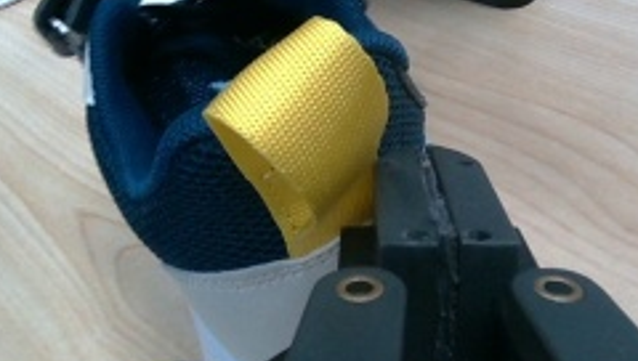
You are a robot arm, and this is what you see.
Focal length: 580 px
1. Could you estimate how far the point at [213, 232] is from the camera?
10.2 centimeters.
2. Of the point at [453, 160] and the point at [562, 104], which lies nearer to the camera?
The point at [453, 160].
3. Depth estimate for the point at [309, 203], please.
9.4 centimeters.
4. depth of the point at [532, 184]
19.3 centimeters.
5. What's the z-distance of the point at [525, 338] from the camera?
6.4 centimeters.
6. Does the point at [89, 171] sit beyond the 40 centimeters mark from the camera?
No.
